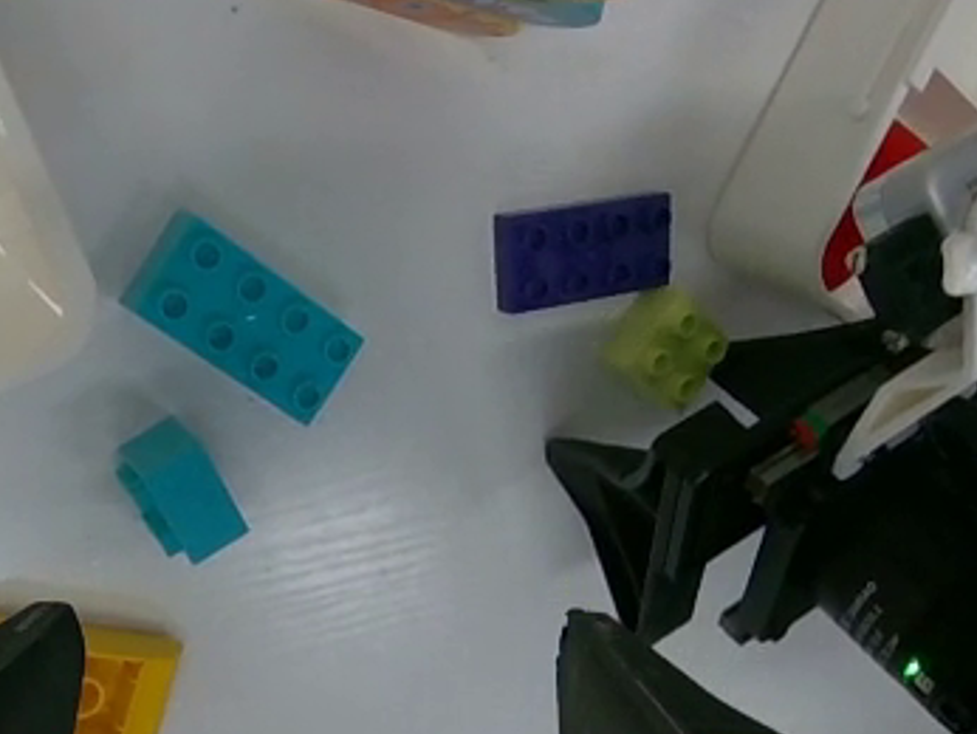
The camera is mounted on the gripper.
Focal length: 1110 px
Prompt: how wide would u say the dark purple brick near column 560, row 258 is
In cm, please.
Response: Something like 3 cm.

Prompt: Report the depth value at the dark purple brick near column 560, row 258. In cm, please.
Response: Approximately 36 cm.

